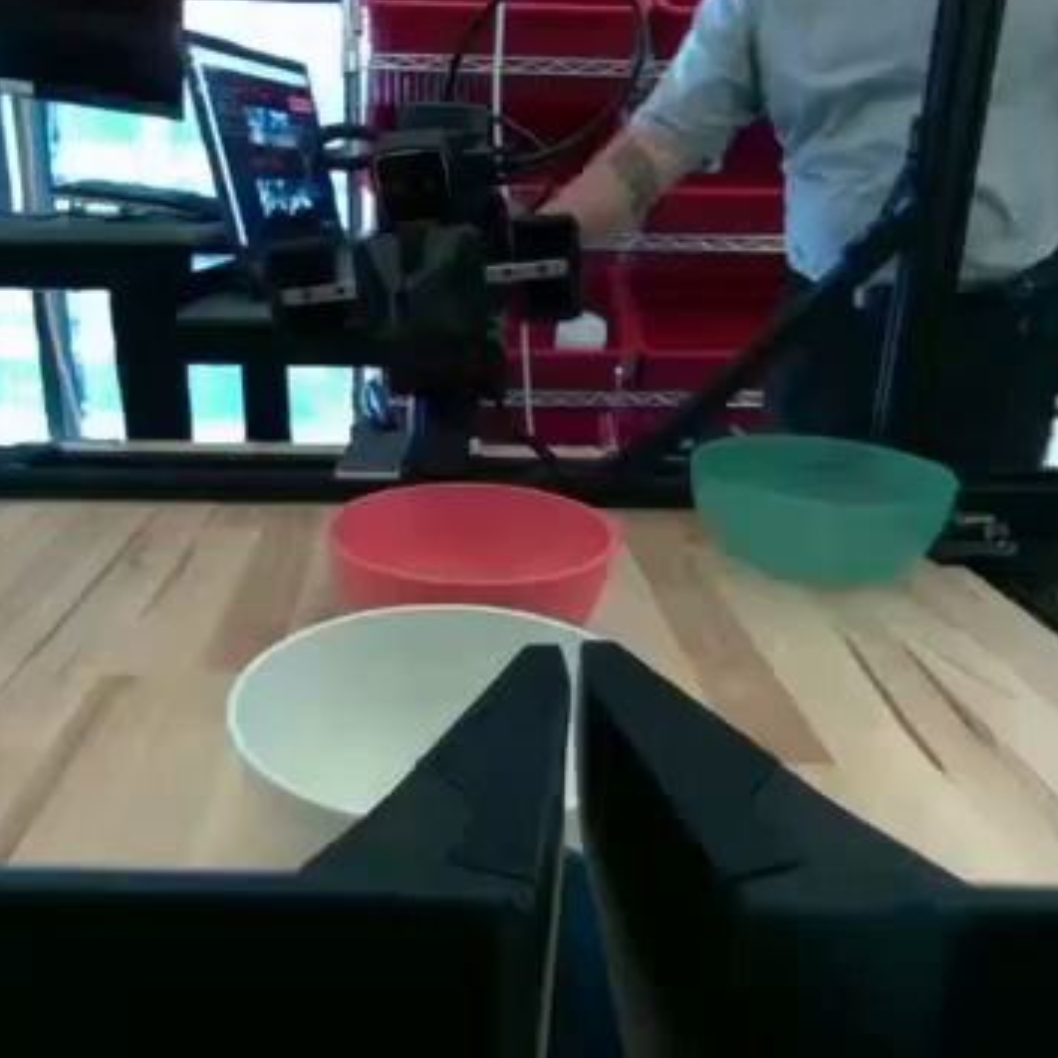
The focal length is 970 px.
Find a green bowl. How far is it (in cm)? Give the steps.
Pixel: (817, 506)
Edge pixels: (693, 498), (943, 525)
Size in pixels = √((943 − 693)² + (525 − 498)²) = 251 px
Actual size ≈ 15.8 cm
Depth = focal length × actual size ÷ size in pixels = 970 × 15.8 ÷ 251 = 61.1 cm
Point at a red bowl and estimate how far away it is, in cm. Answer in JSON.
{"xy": [446, 545], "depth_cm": 56.0}
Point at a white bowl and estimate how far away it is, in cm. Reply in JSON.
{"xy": [354, 694], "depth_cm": 37.5}
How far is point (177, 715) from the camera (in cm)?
45.7
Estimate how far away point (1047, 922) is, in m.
0.034
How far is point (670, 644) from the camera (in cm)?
54.8
